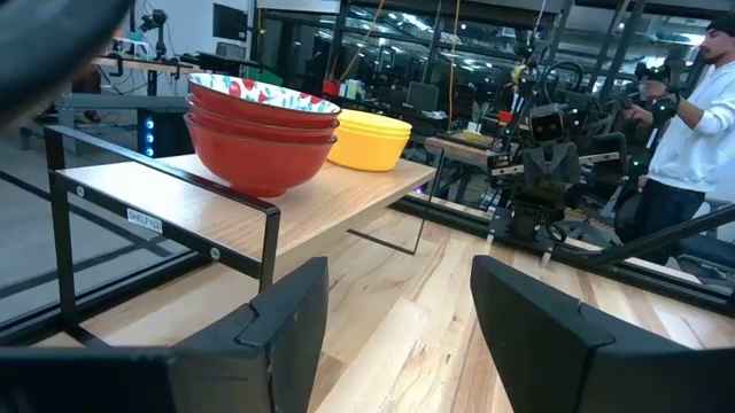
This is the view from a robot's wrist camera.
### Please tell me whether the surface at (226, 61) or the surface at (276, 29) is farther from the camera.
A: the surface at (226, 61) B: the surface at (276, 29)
B

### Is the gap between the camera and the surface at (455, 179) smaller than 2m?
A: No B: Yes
A

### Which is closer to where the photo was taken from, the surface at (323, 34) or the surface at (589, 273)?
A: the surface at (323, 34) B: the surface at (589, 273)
B

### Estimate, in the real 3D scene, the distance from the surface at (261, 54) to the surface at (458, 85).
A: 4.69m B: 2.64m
B

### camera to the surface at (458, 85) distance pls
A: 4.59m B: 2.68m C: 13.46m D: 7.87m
A

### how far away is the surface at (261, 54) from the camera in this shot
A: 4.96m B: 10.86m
A

